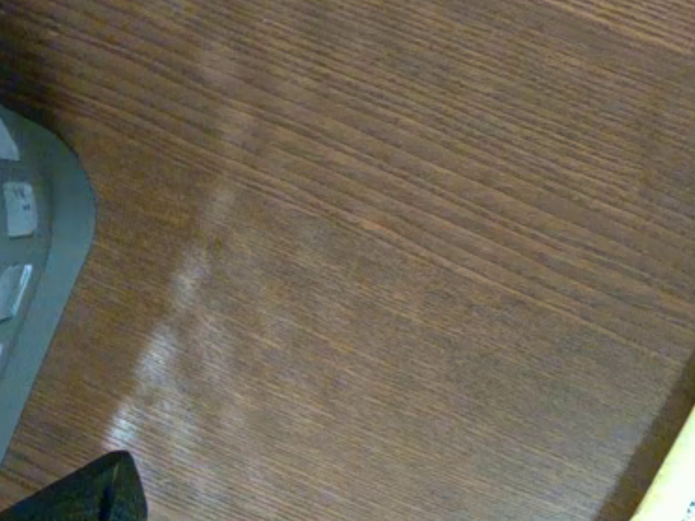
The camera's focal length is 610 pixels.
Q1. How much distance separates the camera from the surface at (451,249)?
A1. 23.1 centimeters.

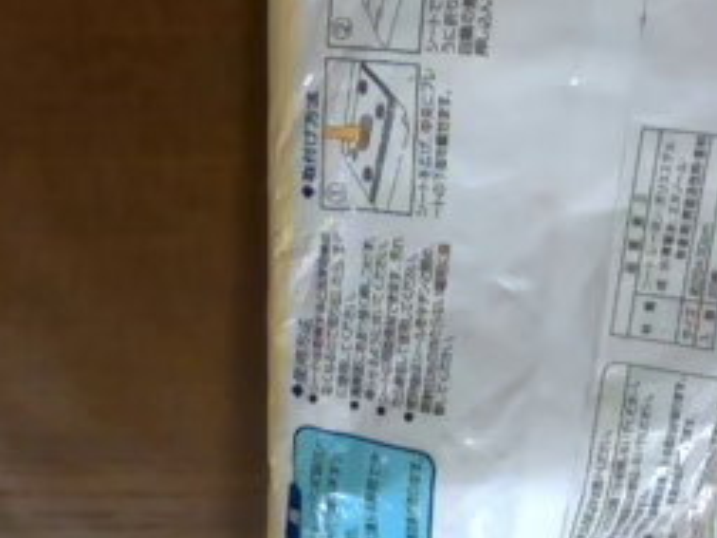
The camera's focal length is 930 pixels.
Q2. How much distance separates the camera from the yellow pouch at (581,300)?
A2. 18.1 centimeters.

